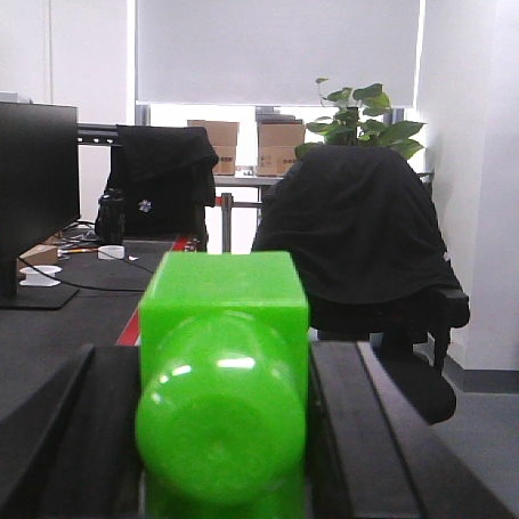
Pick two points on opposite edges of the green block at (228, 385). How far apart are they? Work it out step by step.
True span ≈ 2.7 cm
Edges: (140, 385), (307, 385)
Span in pixels = 307 - 140 = 167 px
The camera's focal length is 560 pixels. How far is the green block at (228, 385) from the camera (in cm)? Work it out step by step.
Distance = focal length * true span / span in pixels = 560 * 2.7 / 167 = 9.1 cm
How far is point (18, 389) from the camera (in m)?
0.852
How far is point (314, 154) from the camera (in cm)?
194.9
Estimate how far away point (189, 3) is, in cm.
296.3
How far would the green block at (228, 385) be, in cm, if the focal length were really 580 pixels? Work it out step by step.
Distance = focal length * true span / span in pixels = 580 * 2.7 / 167 = 9.4 cm
